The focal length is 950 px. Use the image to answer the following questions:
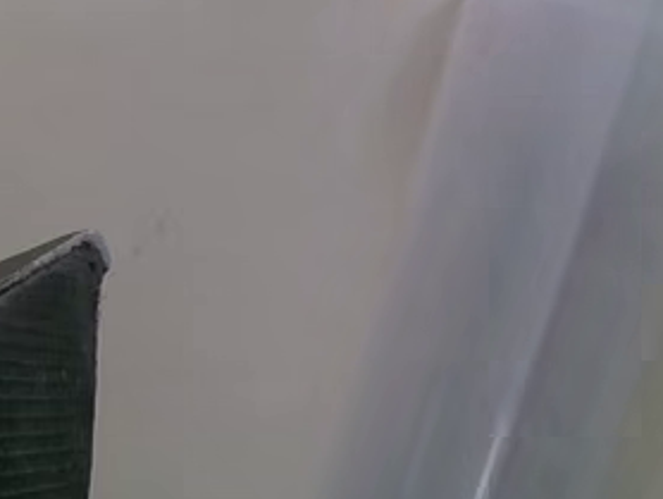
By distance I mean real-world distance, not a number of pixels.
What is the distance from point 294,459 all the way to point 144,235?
0.127 ft

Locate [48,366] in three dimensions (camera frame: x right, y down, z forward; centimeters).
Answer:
(-2.6, 1.1, 8.7)

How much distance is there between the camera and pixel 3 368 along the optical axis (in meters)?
0.079

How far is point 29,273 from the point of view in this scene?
0.289ft

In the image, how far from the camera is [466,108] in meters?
0.125

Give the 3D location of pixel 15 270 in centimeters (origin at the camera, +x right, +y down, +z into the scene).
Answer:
(-2.9, 0.2, 8.6)

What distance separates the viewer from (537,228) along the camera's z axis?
0.123 m

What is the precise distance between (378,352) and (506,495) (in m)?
0.025

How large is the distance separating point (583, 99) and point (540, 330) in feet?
0.099

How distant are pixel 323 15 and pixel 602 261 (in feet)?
0.163

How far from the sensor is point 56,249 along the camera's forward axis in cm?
9.4

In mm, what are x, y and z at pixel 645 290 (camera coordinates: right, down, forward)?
(39, 5, 118)

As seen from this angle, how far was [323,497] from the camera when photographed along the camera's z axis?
0.135 meters

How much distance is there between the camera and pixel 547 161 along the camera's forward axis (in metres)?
0.122

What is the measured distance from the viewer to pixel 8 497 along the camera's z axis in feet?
0.248

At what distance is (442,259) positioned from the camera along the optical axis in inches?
5.06

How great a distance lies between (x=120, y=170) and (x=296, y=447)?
0.155 ft

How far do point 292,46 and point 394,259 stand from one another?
3.3 cm
